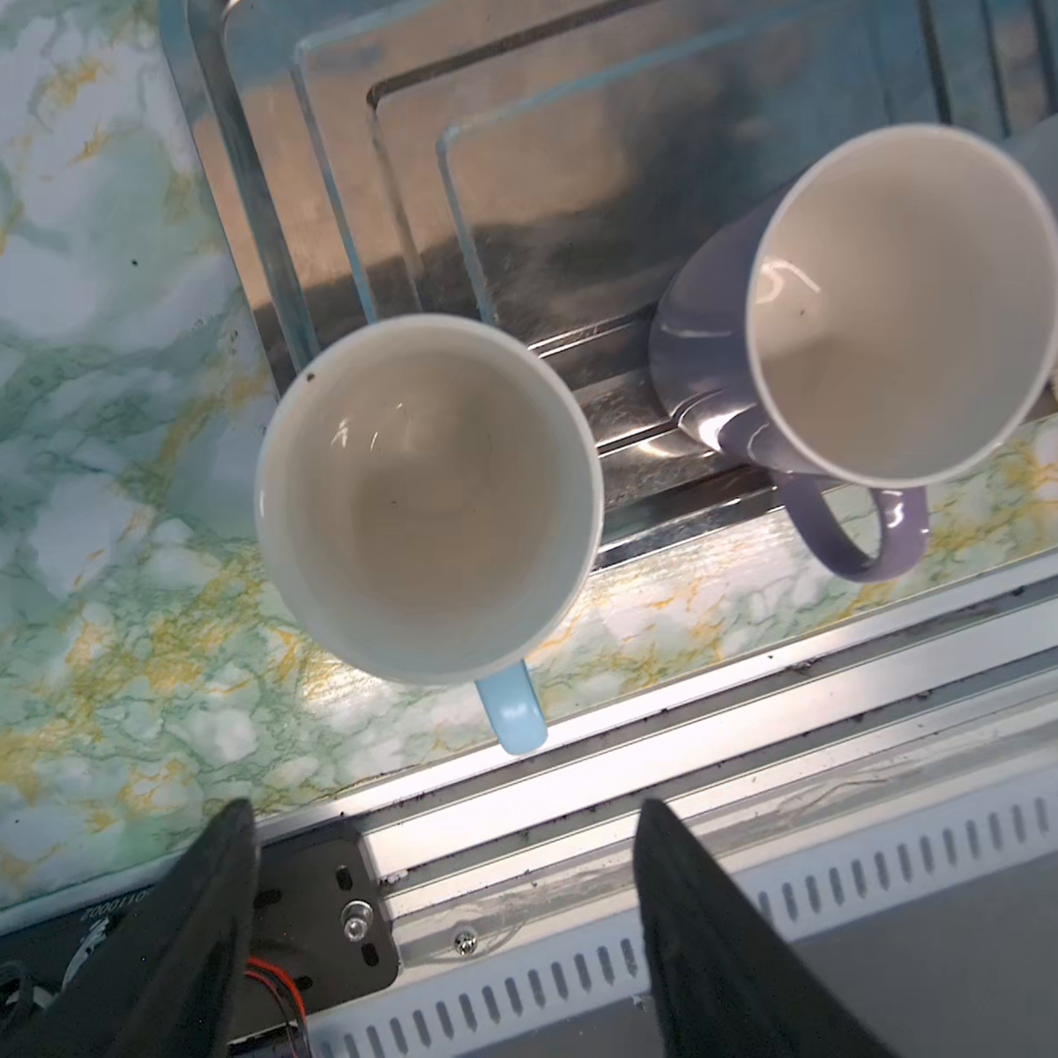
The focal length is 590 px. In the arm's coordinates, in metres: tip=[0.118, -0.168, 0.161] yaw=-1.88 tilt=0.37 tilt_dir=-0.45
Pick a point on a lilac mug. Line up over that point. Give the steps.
Lilac mug: pixel (896, 302)
Where the gripper would land: (425, 696)
Offset right in the image ≈ 0.163 m
Offset up in the image ≈ 0.099 m
Image right, in the arm's axes = (cos(yaw), sin(yaw)) = (cos(-1.88), sin(-1.88)) = (-0.304, -0.953)
Image up, in the arm's axes = (-sin(yaw), cos(yaw)) = (0.953, -0.304)
Move = offset right · image right + offset up · image up = 0.163 · (-0.304, -0.953) + 0.099 · (0.953, -0.304) = (0.045, -0.185) m
Target = tip + move = (0.118, -0.168) + (0.045, -0.185) = (0.163, -0.353) m
Length of the move = √(0.045² + (-0.185)²) = 0.190 m
Lined up before moving (within 0.02 m)? 0.190 ≥ 0.02, so no
